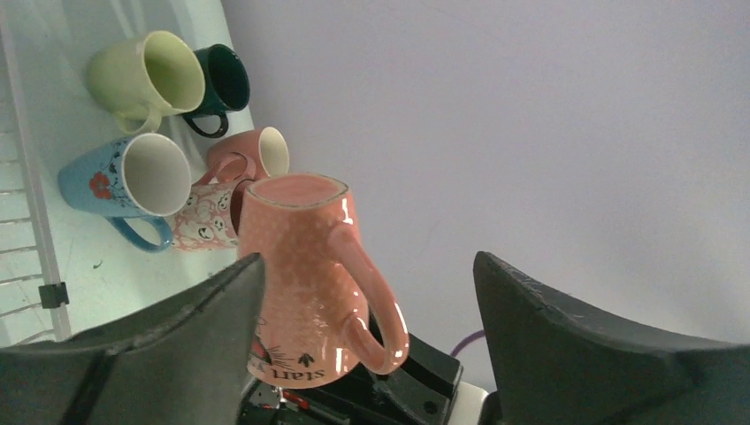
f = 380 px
Input: Which way would a fan aimed from the smooth pale green mug at (144,74) at the speckled pink mug at (298,217) push the air, right or left as seen by the camera?
Output: right
Input: If a second camera were placed far out along the first camera's view direction, facing back at it, which object would it see as closer, the smooth pale green mug at (144,74) or the speckled pink mug at (298,217)?
Output: the smooth pale green mug
Input: If the picture were reflected across its vertical centre line, is the speckled pink mug at (298,217) then to the right or left of the smooth pale green mug at (144,74)?
Output: left
Input: If a radar at the camera scanned the scene, which of the smooth pale green mug at (144,74) or the speckled pink mug at (298,217) would give the longer echo delay?
Output: the smooth pale green mug
